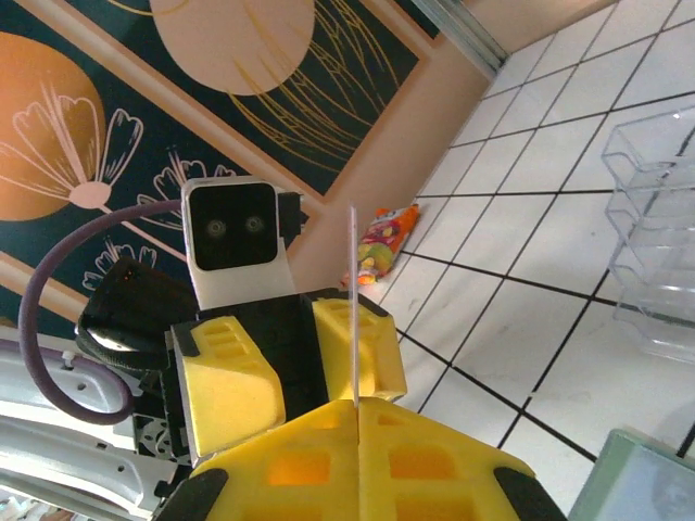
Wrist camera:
Subtracting the depth of point (368,449) from that of point (484,21) gives 0.676 m.
The distance from the camera to point (32,166) is 0.608 m.
Point (314,351) sits 0.207 m from the camera.
Point (201,338) has a depth from the camera of 0.165 m.
Seen from the camera, point (634,353) lies at a depth of 0.270 m.
In camera coordinates, point (21,153) has a depth of 0.603 m.
